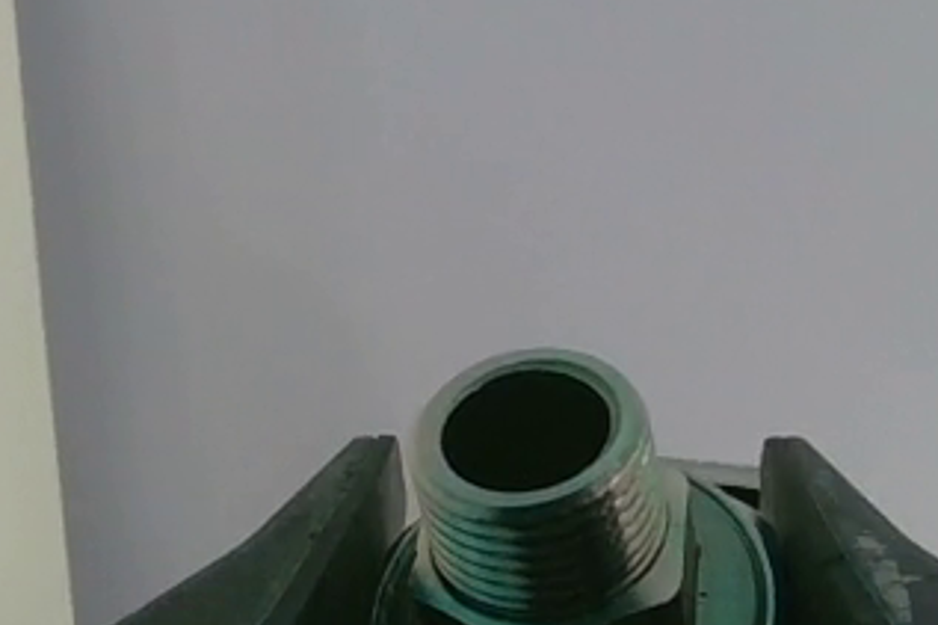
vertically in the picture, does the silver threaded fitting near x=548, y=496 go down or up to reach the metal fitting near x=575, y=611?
Down
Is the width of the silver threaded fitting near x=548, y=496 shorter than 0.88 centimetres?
No
